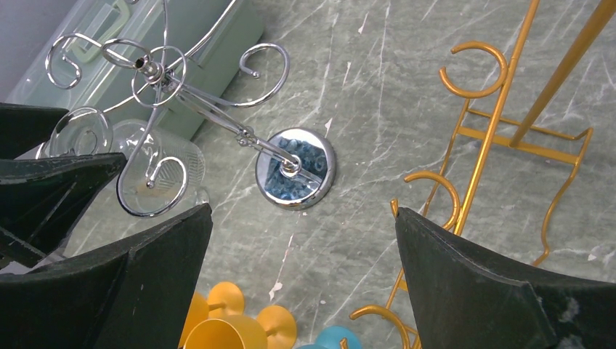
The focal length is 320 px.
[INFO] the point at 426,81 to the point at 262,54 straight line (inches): 13.1
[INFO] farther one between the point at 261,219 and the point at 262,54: point at 262,54
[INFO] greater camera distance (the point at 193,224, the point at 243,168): point at 243,168
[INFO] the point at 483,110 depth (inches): 19.2
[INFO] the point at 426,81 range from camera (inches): 20.8
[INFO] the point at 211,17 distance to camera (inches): 21.2
